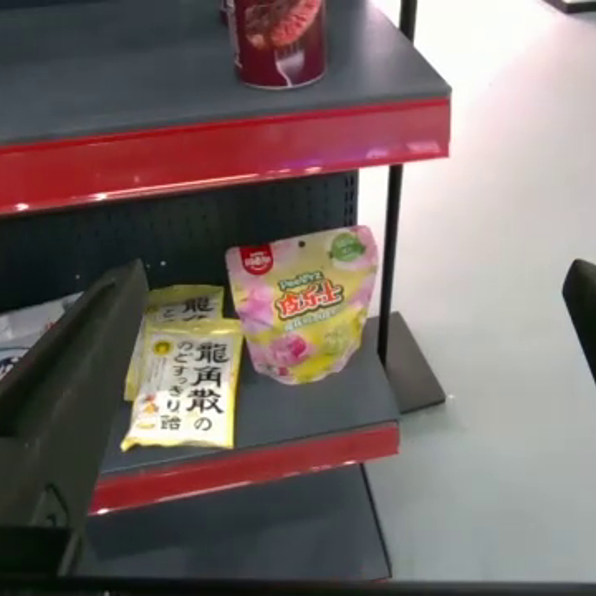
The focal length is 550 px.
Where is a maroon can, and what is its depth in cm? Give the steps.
Location: (277, 32)
Edge pixels: (234, 44), (325, 44)
Size in pixels = 325 - 234 = 91 px
Physical size ≈ 6.1 cm
Distance from the camera = focal length * physical size / size in pixels = 550 * 6.1 / 91 = 36.9 cm
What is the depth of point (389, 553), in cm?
105.5
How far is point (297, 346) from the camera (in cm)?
67.5
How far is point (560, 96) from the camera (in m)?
2.41
